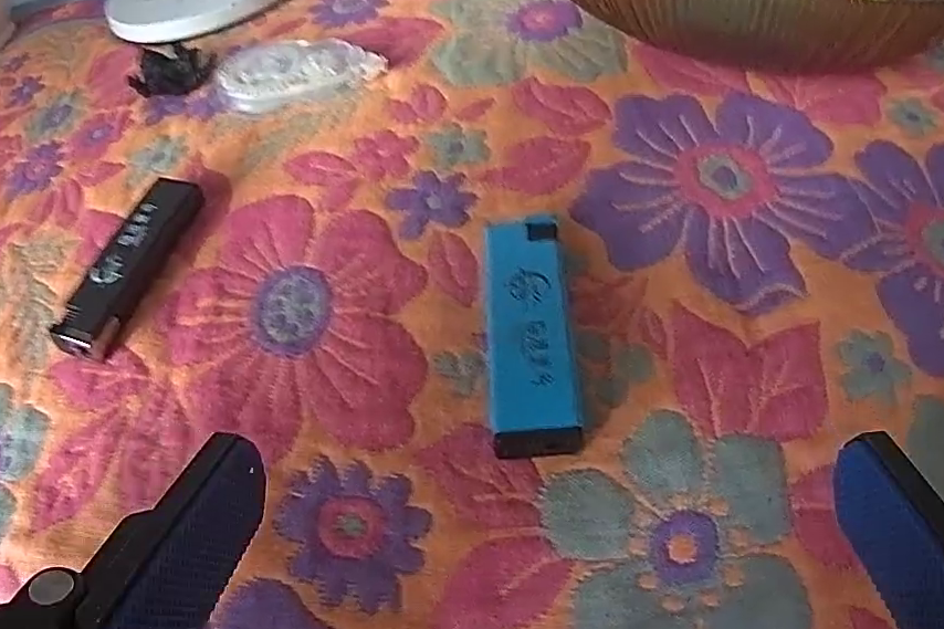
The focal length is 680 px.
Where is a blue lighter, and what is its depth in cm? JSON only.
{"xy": [532, 342], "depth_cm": 18.9}
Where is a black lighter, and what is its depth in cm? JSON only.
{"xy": [128, 264], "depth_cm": 21.2}
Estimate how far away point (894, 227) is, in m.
0.232
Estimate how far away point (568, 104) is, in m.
0.286
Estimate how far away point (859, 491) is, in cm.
9.7
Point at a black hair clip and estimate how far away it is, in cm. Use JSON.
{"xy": [172, 71], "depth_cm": 30.1}
